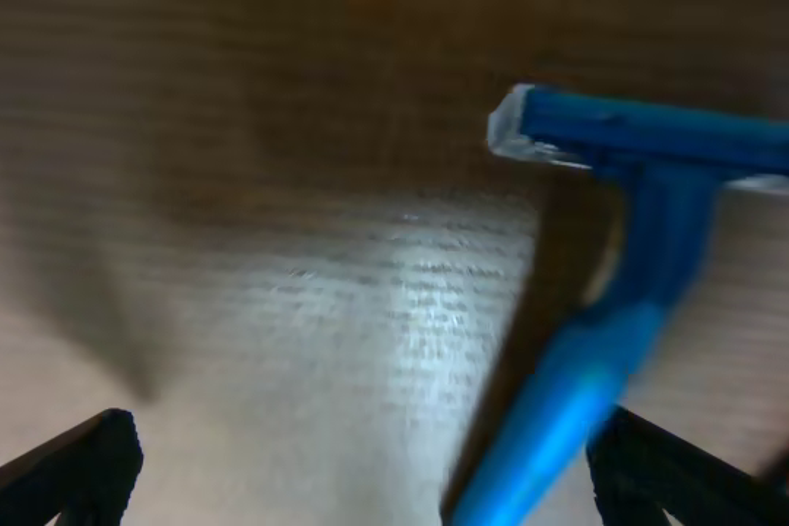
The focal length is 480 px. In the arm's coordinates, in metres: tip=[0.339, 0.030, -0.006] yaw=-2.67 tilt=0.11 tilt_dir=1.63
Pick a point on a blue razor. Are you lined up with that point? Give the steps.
Blue razor: at (671, 152)
Spot straight below the gripper: (348, 408)
Offset right in the image ≈ 0.044 m
Offset up in the image ≈ 0.060 m
Image right, in the arm's axes = (cos(yaw), sin(yaw)) = (cos(-2.67), sin(-2.67)) = (-0.891, -0.454)
Image up, in the arm's axes = (-sin(yaw), cos(yaw)) = (0.454, -0.891)
Move = offset right × image right + offset up × image up = 0.044 × (-0.891, -0.454) + 0.060 × (0.454, -0.891) = (-0.012, -0.073) m
New position = tip + move = (0.339, 0.030) + (-0.012, -0.073) = (0.327, -0.043) m
Length of the move = √((-0.012)² + (-0.073)²) = 0.074 m
Lined up (within 0.02 m)? 0.074 ≥ 0.02, so no
